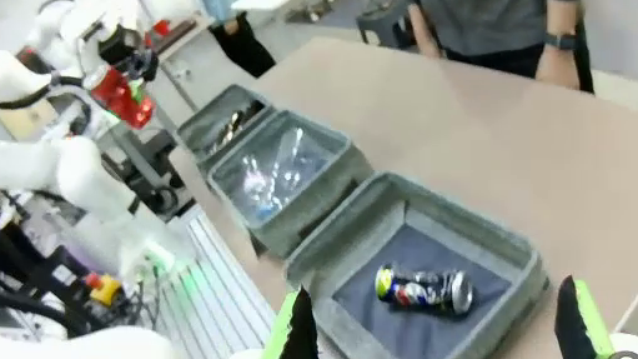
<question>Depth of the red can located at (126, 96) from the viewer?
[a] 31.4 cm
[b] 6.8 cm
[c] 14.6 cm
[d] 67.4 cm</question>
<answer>d</answer>
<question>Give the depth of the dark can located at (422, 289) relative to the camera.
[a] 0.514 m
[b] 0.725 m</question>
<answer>a</answer>
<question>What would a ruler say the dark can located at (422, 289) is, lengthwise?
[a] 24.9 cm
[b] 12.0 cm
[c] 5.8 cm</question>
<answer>b</answer>
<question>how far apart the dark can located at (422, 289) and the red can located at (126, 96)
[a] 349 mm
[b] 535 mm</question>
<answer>b</answer>
